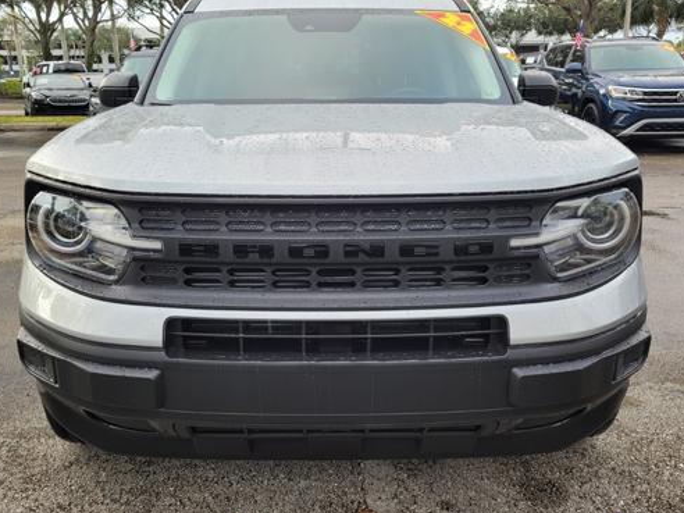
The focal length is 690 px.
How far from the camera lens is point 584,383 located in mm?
1885

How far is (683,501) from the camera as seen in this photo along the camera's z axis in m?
2.43

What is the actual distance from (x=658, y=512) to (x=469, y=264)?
1.24 metres

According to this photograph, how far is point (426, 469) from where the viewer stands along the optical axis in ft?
8.53

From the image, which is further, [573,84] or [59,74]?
[59,74]

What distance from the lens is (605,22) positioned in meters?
50.1

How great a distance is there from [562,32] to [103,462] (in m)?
71.8

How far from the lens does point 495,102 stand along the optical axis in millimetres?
2938

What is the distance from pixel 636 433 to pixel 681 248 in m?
3.40

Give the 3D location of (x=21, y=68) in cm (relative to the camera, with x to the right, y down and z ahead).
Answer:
(-2239, -1311, 4670)

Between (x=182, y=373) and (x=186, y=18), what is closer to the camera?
(x=182, y=373)

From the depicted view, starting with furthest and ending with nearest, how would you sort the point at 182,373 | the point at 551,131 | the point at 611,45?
the point at 611,45 → the point at 551,131 → the point at 182,373

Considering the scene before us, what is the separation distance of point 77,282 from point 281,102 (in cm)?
125

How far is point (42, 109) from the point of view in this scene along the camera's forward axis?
19731 mm

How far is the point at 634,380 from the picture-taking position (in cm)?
335

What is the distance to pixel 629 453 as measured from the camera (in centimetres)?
272

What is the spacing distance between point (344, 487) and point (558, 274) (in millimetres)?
1137

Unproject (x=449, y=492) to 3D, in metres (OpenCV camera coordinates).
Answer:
(0.38, 0.83, 2.46)

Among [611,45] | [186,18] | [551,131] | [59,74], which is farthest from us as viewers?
[59,74]

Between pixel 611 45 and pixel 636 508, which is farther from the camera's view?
pixel 611 45

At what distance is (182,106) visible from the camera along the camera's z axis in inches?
108

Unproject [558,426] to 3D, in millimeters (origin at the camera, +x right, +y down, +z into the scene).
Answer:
(625, 491, 2025)

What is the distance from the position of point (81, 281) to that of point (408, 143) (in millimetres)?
1022
